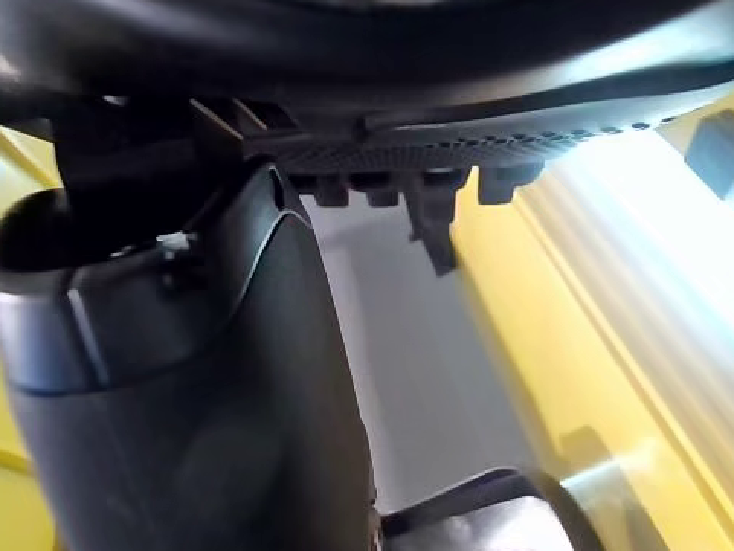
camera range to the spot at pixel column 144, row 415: 59 mm
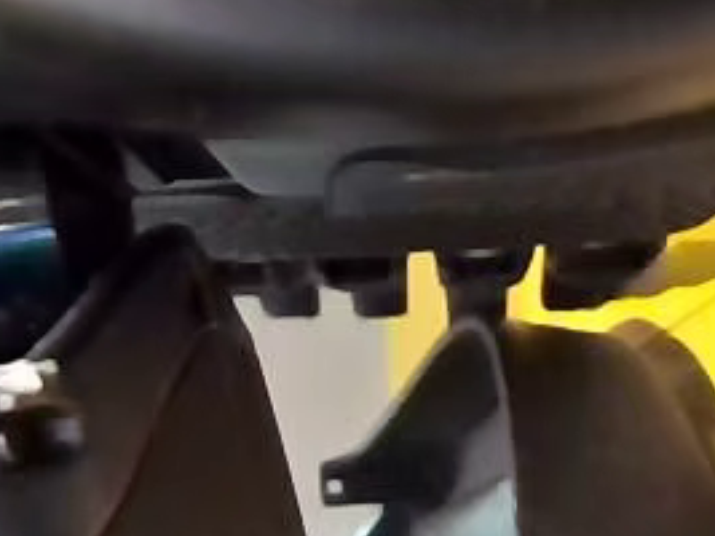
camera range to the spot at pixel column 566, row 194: 74 mm
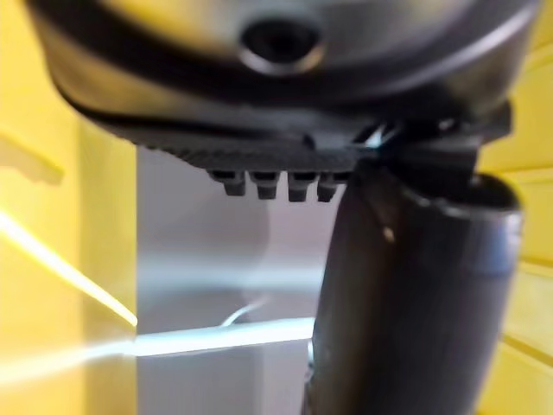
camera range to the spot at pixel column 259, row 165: 77 mm
